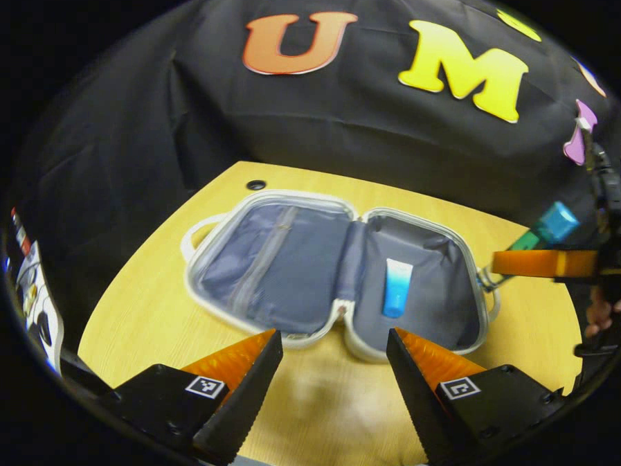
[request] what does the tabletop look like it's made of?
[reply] light wood or wood laminate
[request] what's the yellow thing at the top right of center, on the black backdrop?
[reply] a letter M
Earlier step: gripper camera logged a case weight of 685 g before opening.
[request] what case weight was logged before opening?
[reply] The logged case weight was 685 g.
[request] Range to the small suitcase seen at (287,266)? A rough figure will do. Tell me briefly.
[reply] Roughly 29 centimeters from the viewpoint.
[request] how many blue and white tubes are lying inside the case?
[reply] one
